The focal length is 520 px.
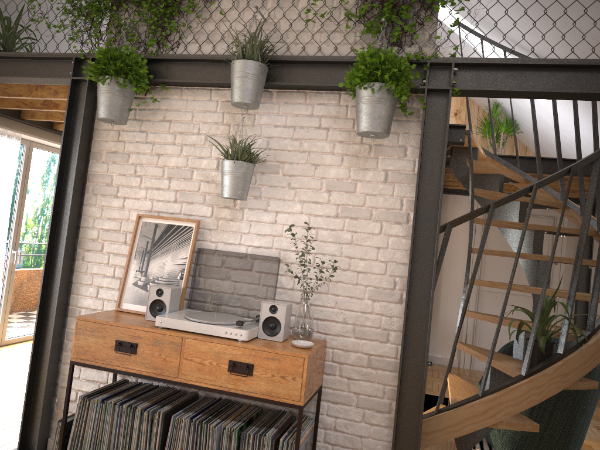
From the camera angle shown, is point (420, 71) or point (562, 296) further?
point (562, 296)

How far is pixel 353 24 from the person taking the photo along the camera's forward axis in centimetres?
295

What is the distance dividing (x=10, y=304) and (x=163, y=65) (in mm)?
3904

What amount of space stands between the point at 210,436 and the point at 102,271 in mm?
1289

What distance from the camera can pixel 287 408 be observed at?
2858 millimetres

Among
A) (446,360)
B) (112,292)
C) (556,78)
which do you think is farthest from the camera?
(446,360)

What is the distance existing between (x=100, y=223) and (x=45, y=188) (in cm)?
325

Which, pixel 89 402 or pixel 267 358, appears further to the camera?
pixel 89 402

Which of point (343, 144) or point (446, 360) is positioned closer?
point (343, 144)

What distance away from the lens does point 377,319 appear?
278cm

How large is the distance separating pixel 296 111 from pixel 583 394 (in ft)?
9.53

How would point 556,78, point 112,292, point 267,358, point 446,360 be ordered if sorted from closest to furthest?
point 267,358
point 556,78
point 112,292
point 446,360

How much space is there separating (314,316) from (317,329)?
71mm

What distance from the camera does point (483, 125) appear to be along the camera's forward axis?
6716mm

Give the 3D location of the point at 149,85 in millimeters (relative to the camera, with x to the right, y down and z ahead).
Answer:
(-925, -724, 3195)

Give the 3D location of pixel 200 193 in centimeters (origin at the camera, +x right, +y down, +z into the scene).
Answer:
(-60, -6, 312)

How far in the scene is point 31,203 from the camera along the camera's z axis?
584 cm

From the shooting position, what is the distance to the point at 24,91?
13.6 ft

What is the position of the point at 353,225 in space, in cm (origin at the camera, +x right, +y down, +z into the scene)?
(29, 13, 286)

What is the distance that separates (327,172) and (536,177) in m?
3.46

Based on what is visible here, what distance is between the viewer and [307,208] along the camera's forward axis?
116 inches

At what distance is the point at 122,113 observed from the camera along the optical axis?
307 centimetres

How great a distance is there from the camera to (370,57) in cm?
257
